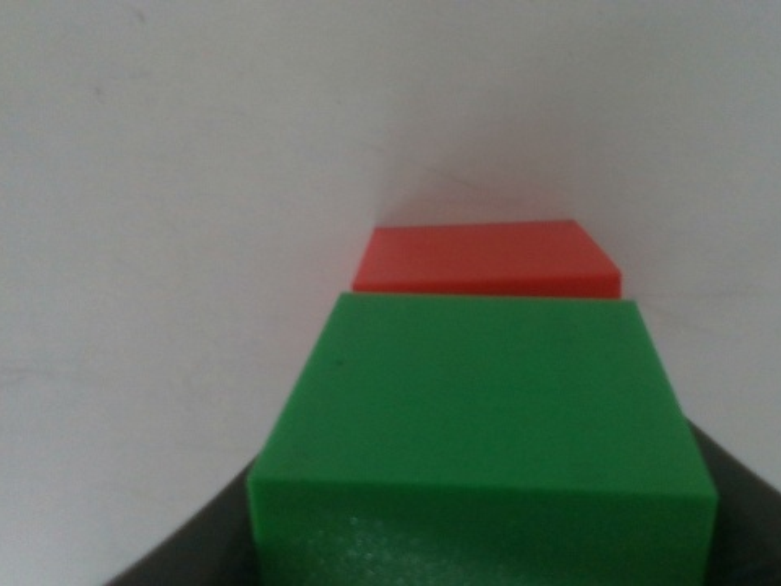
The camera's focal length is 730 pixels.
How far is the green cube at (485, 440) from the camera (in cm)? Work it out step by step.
Actual span: about 5.3 cm
Endpoints: (269, 440), (693, 440)
Apparent span = 693 - 269 = 424 px
Depth = focal length * actual span / apparent span = 730 * 5.3 / 424 = 9.1 cm
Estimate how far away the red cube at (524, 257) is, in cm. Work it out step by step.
Actual span: about 5.5 cm
Endpoints: (364, 254), (611, 260)
Apparent span = sqrt((611 - 364)^2 + (260 - 254)^2) = 247 px
Depth = focal length * actual span / apparent span = 730 * 5.5 / 247 = 16.3 cm
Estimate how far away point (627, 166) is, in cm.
17.8
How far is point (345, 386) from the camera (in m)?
0.10
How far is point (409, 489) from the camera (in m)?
0.08
